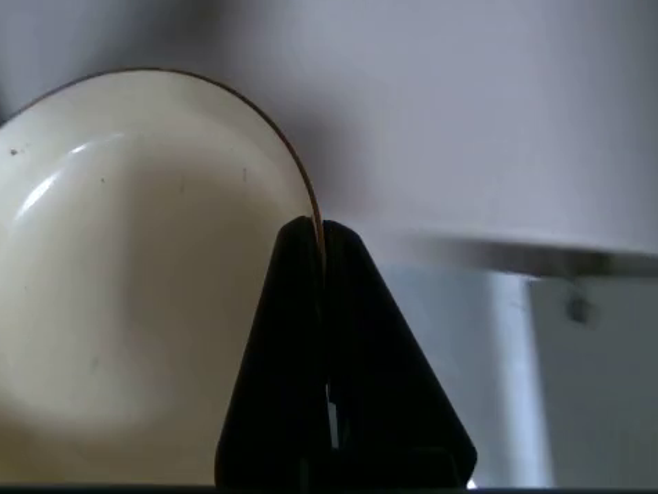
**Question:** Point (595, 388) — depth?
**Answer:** 0.396 meters

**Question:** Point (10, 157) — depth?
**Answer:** 0.154 meters

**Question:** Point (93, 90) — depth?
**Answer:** 0.152 meters

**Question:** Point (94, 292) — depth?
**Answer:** 0.162 meters

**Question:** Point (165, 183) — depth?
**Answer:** 0.162 meters

